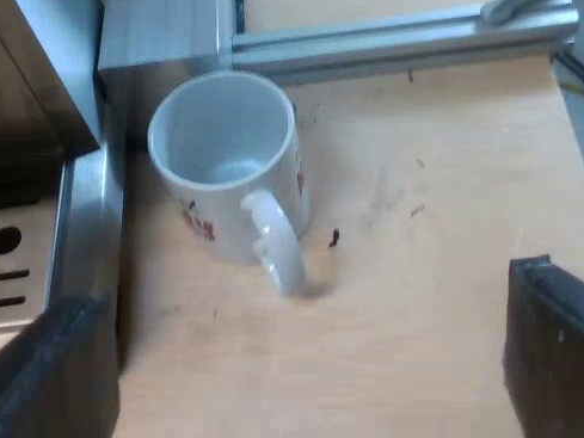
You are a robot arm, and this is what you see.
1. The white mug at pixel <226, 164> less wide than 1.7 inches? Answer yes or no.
No
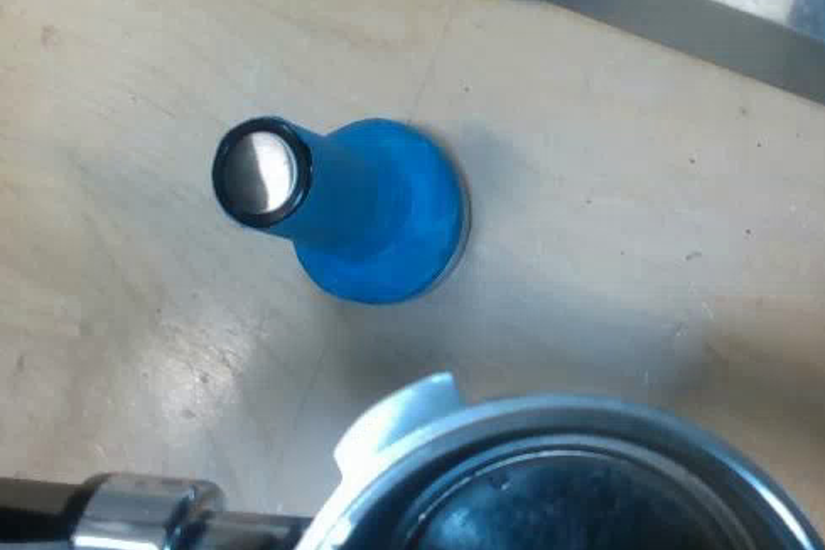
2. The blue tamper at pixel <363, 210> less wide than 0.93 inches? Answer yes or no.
No
